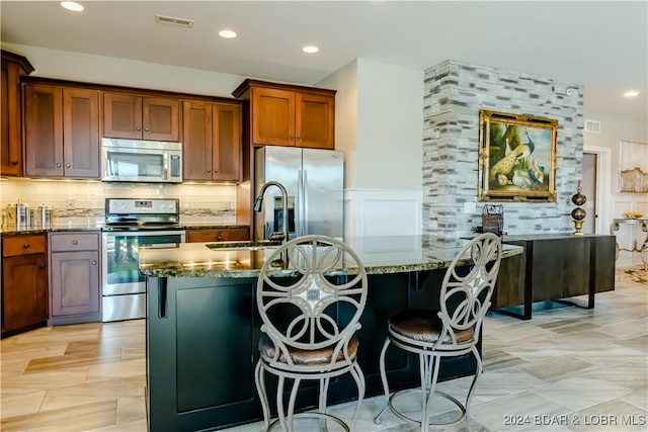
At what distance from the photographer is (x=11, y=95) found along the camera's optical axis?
12.4ft

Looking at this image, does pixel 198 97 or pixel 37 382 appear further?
pixel 198 97

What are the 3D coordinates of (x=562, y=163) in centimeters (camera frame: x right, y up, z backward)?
(296, 65, -529)

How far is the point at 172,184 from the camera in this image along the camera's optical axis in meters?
4.79

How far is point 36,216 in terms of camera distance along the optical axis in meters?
4.14

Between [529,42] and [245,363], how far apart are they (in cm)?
374

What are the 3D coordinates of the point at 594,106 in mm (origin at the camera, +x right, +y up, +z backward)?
(4221, 1704, -6625)

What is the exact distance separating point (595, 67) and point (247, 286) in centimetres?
463

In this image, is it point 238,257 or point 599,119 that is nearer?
point 238,257

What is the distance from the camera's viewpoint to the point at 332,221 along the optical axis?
14.9ft

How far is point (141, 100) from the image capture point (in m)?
4.38

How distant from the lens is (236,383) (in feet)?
7.16

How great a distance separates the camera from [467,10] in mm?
3252

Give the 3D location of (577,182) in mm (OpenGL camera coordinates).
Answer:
(3228, 425, -5410)

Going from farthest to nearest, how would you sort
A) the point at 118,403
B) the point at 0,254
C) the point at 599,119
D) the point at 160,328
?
the point at 599,119
the point at 0,254
the point at 118,403
the point at 160,328

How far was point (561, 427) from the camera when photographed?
2.23 m

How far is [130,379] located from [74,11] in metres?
2.82

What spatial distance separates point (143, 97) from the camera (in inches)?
173

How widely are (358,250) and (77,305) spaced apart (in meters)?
3.00

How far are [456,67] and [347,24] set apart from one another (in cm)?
154

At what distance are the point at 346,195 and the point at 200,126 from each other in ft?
5.81

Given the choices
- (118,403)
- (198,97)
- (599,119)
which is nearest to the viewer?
(118,403)

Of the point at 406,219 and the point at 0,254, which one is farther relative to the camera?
the point at 406,219
